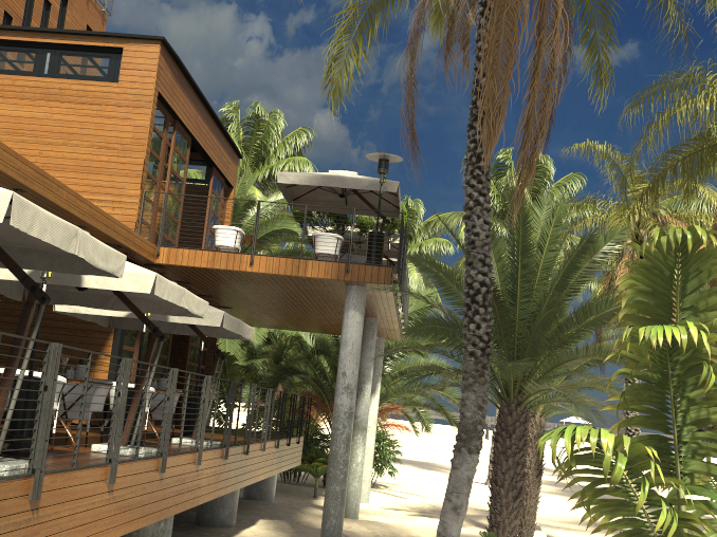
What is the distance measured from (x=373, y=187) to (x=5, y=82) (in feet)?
23.3

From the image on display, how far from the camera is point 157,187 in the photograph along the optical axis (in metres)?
18.2

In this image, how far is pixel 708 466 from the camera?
647 cm

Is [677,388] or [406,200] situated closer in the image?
[677,388]

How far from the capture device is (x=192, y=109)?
1977 centimetres

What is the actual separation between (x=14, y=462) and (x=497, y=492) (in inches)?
350

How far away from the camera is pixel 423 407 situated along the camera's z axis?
31.0m

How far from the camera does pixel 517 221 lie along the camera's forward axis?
48.4ft

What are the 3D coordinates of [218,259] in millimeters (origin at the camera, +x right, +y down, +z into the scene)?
(-2498, -160, 16657)

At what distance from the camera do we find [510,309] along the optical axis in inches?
540

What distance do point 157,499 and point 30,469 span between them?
3628 mm

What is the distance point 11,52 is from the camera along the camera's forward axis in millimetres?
17485

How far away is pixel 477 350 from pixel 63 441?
5.56 meters

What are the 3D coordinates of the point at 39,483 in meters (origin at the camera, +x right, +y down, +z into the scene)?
(-2.35, 1.58, 6.82)

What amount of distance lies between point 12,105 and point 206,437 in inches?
278

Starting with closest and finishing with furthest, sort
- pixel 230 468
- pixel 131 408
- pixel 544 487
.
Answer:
pixel 131 408
pixel 230 468
pixel 544 487

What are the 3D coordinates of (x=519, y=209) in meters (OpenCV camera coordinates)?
(2.40, -0.87, 14.05)

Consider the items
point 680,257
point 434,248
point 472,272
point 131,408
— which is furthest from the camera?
point 434,248

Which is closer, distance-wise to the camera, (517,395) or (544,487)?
(517,395)

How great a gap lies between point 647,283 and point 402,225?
10991 mm

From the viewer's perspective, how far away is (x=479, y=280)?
13.1 metres

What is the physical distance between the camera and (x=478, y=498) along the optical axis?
35118 millimetres

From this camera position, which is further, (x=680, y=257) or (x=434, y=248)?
(x=434, y=248)
